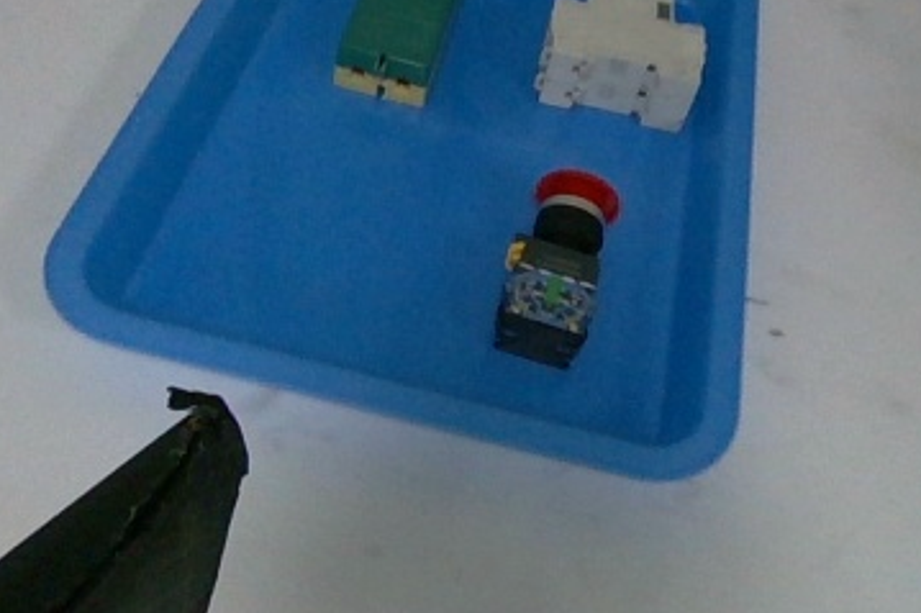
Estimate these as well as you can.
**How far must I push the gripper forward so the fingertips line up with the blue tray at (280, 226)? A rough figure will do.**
I'd say 286 millimetres.

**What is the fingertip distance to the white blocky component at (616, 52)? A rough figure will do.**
About 385 millimetres straight-line.

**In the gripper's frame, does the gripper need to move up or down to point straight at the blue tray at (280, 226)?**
Go down.

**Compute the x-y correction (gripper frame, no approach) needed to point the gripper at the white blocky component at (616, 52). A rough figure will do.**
Go 25 millimetres right and 108 millimetres down.

